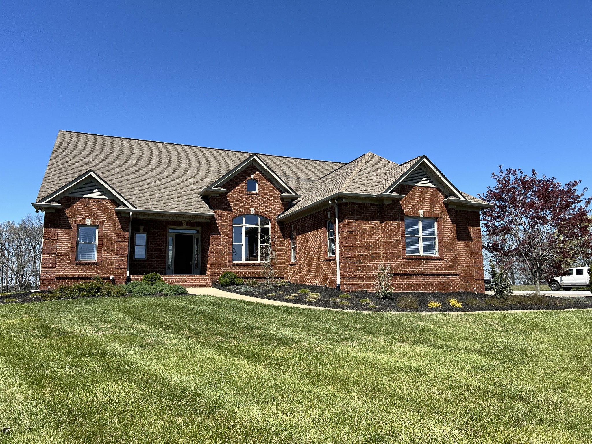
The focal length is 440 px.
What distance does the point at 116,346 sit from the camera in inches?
323

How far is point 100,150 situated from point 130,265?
777 cm

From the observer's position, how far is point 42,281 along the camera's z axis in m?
19.4

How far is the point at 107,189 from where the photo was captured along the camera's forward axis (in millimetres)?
20375

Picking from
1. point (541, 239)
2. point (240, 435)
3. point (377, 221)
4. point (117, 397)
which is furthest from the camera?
point (541, 239)

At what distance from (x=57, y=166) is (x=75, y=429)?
2137 centimetres

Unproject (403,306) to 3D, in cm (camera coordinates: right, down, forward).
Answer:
(358, 282, 1485)

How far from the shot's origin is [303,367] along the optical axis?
703 centimetres

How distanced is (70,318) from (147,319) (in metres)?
2.06

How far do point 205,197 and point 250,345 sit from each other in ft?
51.6

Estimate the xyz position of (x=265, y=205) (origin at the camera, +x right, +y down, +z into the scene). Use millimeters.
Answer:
(-1592, -861, 23438)

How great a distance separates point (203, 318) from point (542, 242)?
62.1ft

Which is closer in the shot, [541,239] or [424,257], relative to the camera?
[424,257]

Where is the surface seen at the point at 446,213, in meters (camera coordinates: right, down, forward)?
(6.72, -0.37, 19.83)

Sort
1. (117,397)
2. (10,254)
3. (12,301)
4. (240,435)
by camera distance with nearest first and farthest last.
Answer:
(240,435), (117,397), (12,301), (10,254)

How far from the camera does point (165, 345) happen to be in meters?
8.38

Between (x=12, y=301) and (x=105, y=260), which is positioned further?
(x=105, y=260)

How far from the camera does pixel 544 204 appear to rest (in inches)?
930

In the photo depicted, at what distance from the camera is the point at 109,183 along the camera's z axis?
21.1 metres

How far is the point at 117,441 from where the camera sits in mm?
4180

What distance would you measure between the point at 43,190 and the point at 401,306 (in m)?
16.7

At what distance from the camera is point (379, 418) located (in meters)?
4.82

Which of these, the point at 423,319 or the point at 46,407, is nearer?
the point at 46,407
